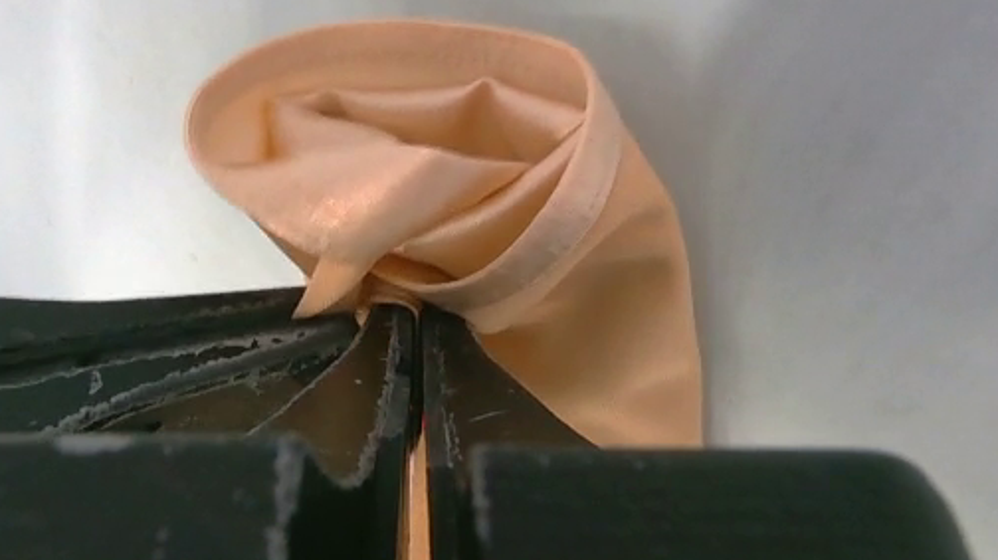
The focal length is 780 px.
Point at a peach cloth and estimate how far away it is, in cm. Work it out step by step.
Pixel: (454, 167)
Opposite edges: (432, 303), (547, 38)
Apparent size = √((547 - 432)² + (303 - 38)²) = 289 px
Real size ≈ 5.0 cm
Depth = focal length · real size / apparent size = 780 · 5.0 / 289 = 13.5 cm
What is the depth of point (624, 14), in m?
0.135
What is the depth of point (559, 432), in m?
0.081
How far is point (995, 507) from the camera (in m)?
0.120
